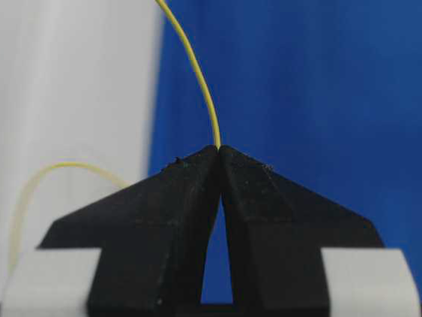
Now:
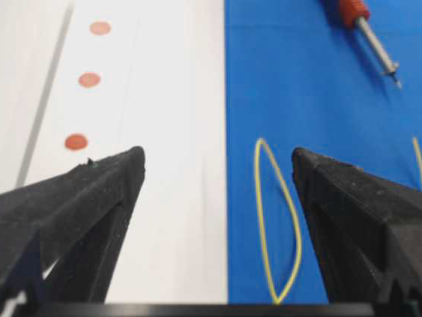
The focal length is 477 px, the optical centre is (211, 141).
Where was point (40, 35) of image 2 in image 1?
out of view
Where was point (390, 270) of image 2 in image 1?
on the gripper
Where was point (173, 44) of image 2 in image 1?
out of view
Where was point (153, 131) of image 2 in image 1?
[64, 135]
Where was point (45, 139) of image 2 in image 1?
out of view
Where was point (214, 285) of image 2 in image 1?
out of view
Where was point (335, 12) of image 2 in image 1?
out of view
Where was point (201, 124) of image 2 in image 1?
[125, 123]
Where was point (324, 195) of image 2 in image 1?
on the gripper
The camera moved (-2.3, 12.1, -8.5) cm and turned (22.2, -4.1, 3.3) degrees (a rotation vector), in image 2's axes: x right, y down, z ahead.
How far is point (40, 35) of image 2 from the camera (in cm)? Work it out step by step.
In image 1: out of view, so can't triangulate
Estimated depth ≈ 40.9 cm
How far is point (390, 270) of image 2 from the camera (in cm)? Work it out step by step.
In image 1: it moves with the camera, so can't triangulate
Estimated depth ≈ 8.1 cm
